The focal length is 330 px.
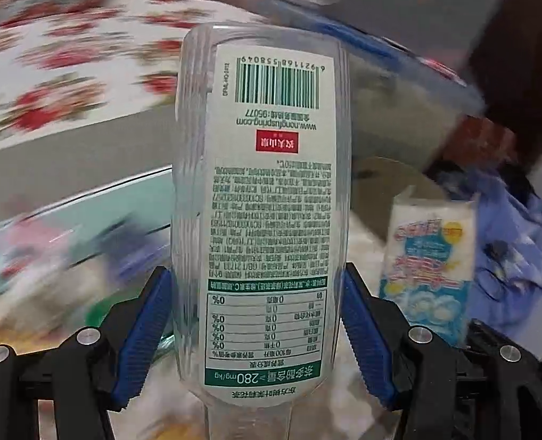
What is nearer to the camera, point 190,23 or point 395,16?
point 395,16

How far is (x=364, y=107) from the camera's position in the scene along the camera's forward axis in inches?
21.67

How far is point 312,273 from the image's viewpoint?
0.336 ft

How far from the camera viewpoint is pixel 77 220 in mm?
297

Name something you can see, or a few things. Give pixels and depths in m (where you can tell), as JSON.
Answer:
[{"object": "empty clear plastic bottle", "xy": [259, 220]}, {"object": "floral bed", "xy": [14, 86], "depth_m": 0.540}]

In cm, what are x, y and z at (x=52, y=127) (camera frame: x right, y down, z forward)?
(-39.4, -16.1, 47.7)

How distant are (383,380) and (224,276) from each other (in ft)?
0.177

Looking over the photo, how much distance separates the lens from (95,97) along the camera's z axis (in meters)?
0.569

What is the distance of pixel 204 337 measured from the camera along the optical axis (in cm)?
9.5

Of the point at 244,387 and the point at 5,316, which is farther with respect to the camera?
the point at 5,316

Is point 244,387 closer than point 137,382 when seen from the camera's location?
No

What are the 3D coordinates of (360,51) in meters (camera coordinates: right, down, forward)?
(0.148, -0.270, 0.466)

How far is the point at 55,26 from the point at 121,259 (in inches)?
43.37

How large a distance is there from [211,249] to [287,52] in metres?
0.069

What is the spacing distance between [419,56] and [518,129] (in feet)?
2.832

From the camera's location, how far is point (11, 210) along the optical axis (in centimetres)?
27.5

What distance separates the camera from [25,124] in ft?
1.516

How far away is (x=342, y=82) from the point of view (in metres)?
0.105
